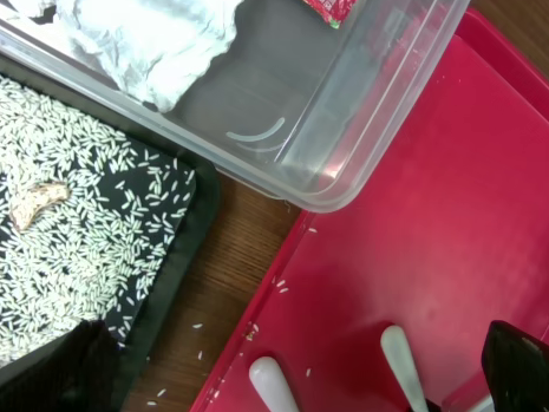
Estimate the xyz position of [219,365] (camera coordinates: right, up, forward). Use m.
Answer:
(-0.038, -0.110, 0.267)

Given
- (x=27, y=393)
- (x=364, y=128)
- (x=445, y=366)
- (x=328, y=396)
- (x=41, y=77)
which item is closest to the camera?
(x=27, y=393)

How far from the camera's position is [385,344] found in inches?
11.59

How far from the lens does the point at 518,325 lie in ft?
1.103

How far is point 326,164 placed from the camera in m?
0.252

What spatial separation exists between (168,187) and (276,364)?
145 mm

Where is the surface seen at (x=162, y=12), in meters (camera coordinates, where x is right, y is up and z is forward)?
(-0.060, 0.104, 0.210)

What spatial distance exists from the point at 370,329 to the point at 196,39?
235 millimetres

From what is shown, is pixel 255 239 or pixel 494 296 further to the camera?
pixel 494 296

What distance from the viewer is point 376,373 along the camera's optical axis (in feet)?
0.987

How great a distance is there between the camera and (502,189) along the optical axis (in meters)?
0.306

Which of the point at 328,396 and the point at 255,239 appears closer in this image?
the point at 255,239

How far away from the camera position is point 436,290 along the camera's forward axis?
0.998 feet

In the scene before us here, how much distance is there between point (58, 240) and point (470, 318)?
1.037 feet

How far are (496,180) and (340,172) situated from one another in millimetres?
204

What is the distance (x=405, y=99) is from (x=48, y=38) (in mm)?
179

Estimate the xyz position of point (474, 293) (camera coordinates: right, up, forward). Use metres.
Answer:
(0.171, -0.075, 0.316)

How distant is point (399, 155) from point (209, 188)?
0.139 metres

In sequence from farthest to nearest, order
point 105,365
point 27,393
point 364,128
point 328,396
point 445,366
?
point 445,366
point 328,396
point 364,128
point 105,365
point 27,393

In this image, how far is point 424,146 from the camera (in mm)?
280

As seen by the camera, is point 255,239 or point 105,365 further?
point 255,239

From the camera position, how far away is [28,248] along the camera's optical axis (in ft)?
0.732

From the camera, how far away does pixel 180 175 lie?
9.40 inches
